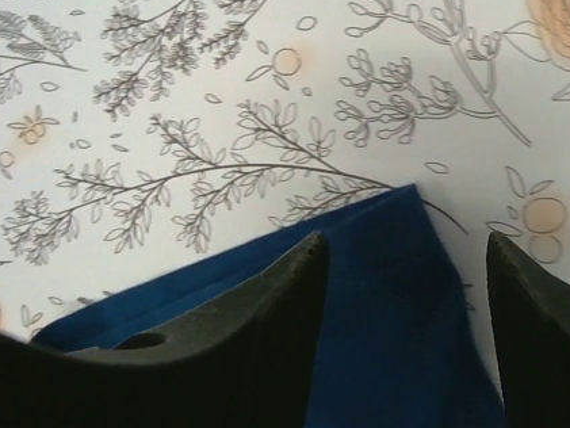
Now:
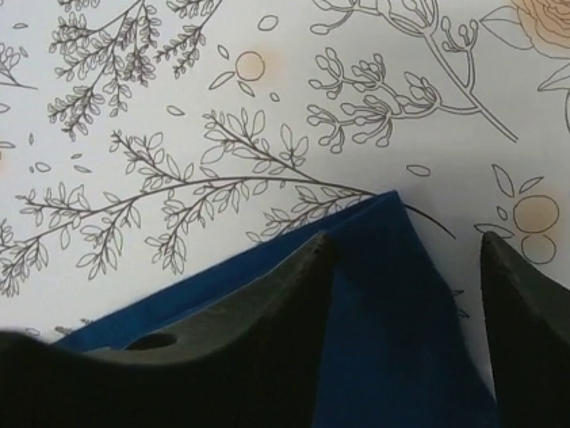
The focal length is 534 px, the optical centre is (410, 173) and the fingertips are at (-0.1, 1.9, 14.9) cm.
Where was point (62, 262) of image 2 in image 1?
[92, 235]
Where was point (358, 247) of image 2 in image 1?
[375, 236]
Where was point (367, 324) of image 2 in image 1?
[378, 311]
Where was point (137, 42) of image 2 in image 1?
[183, 34]
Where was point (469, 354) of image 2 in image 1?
[475, 346]
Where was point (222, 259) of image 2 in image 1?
[244, 241]
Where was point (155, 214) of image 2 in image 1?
[184, 195]
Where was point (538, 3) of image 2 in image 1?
[557, 20]
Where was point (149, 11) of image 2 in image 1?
[197, 6]
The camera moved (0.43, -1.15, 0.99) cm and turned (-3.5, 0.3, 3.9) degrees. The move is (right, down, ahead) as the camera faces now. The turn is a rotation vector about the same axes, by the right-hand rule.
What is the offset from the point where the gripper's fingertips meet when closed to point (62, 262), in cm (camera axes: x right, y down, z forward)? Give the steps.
Match in image 1: (92, 235)
Lens distortion: small
Corrected for the turn = (92, 235) rotated by (3.5, -0.3, -3.9) degrees = (94, 224)
Shift in y = 224 - 262 = -38 px
Pixels from centre = 224 - 173 = 51 px
Depth = (focal length * move down - pixels from centre * move ahead) / shift = (534 * (-1.15) - 51 * 0.99) / (-38) = (-614.1 - 50.49) / (-38) = -664.59 / (-38) = 17.5 cm
Right of the camera ~ -11.6 cm
Down from the camera ~ 2.9 cm
Offset = (right, down, depth) - fingertips = (-11.6, 2.9, 17.5) - (-0.1, 1.9, 14.9) = (-11.5, 1.0, 2.6) cm
Would closing now pinch that exact spot? no
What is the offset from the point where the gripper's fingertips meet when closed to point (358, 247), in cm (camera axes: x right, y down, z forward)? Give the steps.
Match in image 1: (375, 236)
Lens distortion: small
Corrected for the turn = (375, 236) rotated by (3.5, -0.3, -3.9) degrees = (376, 205)
Shift in y = 205 - 247 = -42 px
Pixels from centre = 205 - 173 = 32 px
Depth = (focal length * move down - pixels from centre * move ahead) / shift = (534 * (-1.15) - 32 * 0.99) / (-42) = (-614.1 - 31.68) / (-42) = -645.78 / (-42) = 15.4 cm
Right of the camera = (x - centre x) * depth / focal length = (358 - 410) * 15.4 / 534 = -1.5 cm
Down from the camera = (y - centre y) * depth / focal length = (247 - 173) * 15.4 / 534 = 2.1 cm
Offset = (right, down, depth) - fingertips = (-1.5, 2.1, 15.4) - (-0.1, 1.9, 14.9) = (-1.4, 0.2, 0.5) cm
Would closing now pinch that exact spot? yes
